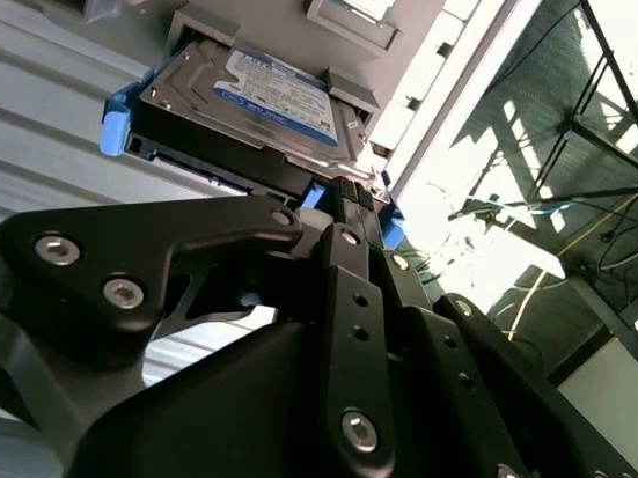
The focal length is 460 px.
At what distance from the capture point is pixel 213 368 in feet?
0.237

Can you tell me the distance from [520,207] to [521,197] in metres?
0.104

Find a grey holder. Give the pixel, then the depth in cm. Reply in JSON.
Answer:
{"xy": [349, 22], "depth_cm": 27.3}

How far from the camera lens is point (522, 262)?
56.13 inches

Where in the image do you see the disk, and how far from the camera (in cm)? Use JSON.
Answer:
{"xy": [256, 95], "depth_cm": 20.7}

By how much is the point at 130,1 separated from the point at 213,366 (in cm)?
13.4

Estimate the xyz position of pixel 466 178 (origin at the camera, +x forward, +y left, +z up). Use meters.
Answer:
(1.288, -0.414, 0.170)

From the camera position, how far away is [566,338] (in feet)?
5.353

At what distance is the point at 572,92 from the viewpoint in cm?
116.7

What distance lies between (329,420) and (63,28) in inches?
12.31

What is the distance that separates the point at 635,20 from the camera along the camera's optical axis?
1080 millimetres

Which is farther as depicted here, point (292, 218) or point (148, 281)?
point (292, 218)

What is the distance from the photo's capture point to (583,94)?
1.162 metres

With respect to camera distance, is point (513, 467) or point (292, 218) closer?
point (513, 467)

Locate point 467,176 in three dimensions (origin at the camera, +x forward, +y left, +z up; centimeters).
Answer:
(128.4, -41.6, 17.6)

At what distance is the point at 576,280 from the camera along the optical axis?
134.1 centimetres

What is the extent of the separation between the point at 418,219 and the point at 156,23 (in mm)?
1144

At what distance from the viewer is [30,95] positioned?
0.302m

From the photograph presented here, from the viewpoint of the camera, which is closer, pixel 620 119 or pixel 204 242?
pixel 204 242
